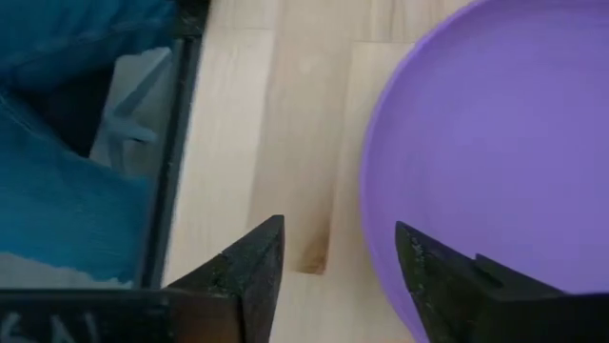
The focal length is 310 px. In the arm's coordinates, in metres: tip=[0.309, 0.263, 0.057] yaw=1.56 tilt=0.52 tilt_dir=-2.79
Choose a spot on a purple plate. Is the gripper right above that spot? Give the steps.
Purple plate: at (485, 167)
Going straight down, the gripper lands at: (347, 221)
Offset right in the image ≈ 0.071 m
Offset up in the image ≈ 0.027 m
Image right, in the arm's axes = (cos(yaw), sin(yaw)) = (cos(1.56), sin(1.56)) = (0.011, 1.000)
Image up, in the arm's axes = (-sin(yaw), cos(yaw)) = (-1.000, 0.011)
Move = offset right * image right + offset up * image up = 0.071 * (0.011, 1.000) + 0.027 * (-1.000, 0.011) = (-0.026, 0.071) m
New position = tip + move = (0.309, 0.263) + (-0.026, 0.071) = (0.283, 0.334) m
Length of the move = sqrt((-0.026)^2 + 0.071^2) = 0.076 m
Lined up (within 0.02 m)? 0.076 >= 0.02, so no
